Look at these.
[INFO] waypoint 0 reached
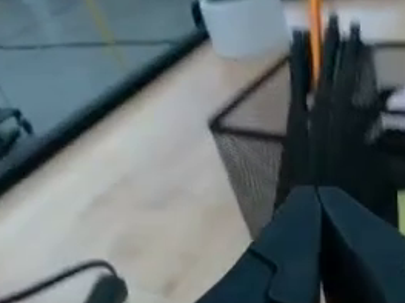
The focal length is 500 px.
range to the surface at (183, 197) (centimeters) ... 39.6
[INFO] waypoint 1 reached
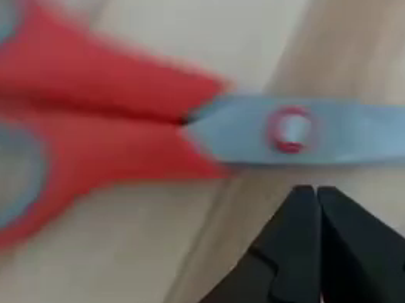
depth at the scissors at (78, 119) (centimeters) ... 10.4
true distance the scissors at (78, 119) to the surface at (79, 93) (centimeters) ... 0.5
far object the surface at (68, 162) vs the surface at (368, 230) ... surface at (68, 162)
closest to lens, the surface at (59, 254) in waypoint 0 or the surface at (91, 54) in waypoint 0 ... surface at (59, 254) in waypoint 0
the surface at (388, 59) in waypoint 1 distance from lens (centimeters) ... 11.8
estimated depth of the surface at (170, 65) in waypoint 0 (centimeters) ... 65.2
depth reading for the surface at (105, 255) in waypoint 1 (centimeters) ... 11.0
